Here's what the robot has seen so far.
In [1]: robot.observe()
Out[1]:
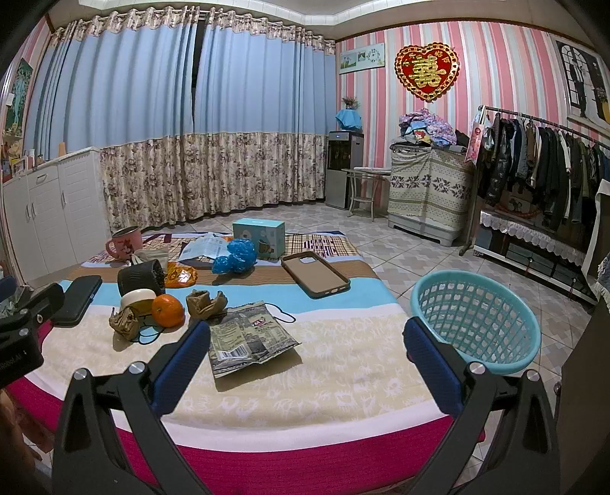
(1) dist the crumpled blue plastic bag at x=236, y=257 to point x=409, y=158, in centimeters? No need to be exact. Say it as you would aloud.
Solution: two hundred eight centimetres
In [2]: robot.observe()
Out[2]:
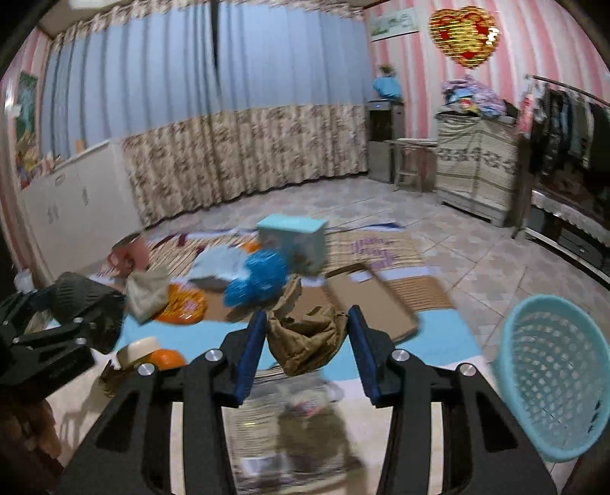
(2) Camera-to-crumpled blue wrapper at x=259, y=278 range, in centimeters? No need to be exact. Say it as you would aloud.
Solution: thirty centimetres
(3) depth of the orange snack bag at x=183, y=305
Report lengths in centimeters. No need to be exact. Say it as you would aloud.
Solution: twenty-nine centimetres
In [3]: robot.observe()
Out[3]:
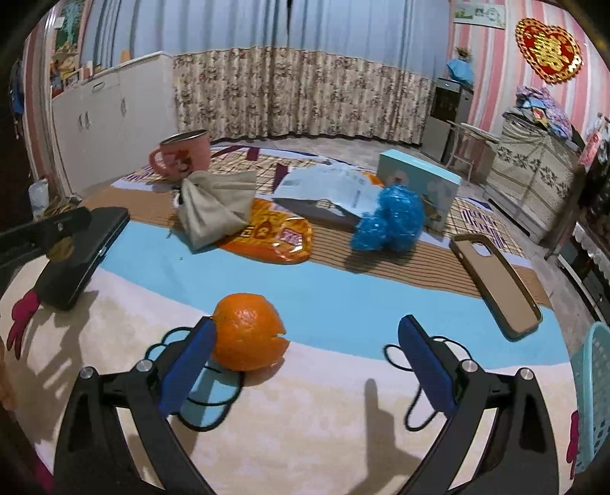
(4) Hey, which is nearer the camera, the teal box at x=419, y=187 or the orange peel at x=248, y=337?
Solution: the orange peel
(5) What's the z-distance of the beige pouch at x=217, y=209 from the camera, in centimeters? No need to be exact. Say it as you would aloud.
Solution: twenty-one centimetres
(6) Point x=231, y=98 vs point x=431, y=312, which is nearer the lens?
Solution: point x=431, y=312
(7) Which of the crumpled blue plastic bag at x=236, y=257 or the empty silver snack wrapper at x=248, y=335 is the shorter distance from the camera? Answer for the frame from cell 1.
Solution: the empty silver snack wrapper
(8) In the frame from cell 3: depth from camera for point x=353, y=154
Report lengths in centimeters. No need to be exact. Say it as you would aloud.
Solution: one hundred ninety-eight centimetres
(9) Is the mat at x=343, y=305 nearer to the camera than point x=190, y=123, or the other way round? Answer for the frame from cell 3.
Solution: the mat at x=343, y=305
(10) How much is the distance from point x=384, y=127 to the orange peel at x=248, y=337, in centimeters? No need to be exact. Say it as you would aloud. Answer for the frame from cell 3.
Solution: two hundred eighty-six centimetres
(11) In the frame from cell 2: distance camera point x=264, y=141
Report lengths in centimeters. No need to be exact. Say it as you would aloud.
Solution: two hundred twenty-nine centimetres
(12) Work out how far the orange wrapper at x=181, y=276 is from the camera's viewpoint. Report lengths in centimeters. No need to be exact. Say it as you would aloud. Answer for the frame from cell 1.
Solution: thirty-eight centimetres
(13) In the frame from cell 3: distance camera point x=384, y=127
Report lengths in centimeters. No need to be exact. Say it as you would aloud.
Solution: two hundred thirty-seven centimetres
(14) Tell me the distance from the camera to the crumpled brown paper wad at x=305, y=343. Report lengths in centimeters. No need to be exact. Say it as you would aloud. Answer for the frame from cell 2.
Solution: eleven centimetres
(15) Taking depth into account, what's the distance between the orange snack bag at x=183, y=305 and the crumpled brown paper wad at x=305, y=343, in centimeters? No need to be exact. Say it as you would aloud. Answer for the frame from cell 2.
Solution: twenty-five centimetres
